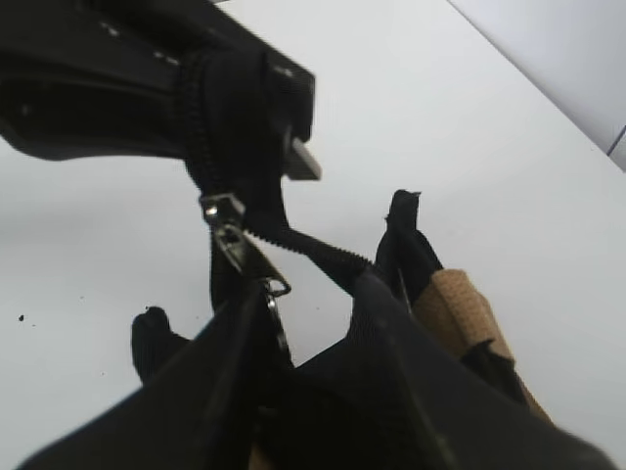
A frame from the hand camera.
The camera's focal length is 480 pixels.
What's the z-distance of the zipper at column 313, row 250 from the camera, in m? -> Around 0.117m
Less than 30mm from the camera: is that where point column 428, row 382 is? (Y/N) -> N
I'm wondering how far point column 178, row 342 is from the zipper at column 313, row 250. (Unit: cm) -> Around 6.1cm
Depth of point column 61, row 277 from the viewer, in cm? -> Around 37.8cm
